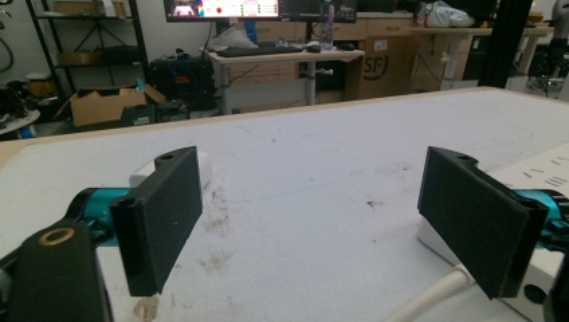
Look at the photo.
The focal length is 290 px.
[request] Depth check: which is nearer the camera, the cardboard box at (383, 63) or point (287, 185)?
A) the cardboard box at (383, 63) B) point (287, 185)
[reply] B)
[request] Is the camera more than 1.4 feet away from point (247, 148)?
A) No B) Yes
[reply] A)
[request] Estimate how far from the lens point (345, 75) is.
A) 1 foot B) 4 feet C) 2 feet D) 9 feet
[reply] D)
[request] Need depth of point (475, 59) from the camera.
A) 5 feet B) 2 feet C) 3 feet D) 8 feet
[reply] D)
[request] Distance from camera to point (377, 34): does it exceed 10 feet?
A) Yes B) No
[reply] B)
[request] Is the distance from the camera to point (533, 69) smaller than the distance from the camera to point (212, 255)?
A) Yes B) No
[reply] B)
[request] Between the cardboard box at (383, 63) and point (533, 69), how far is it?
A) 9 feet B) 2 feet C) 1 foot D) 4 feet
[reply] D)
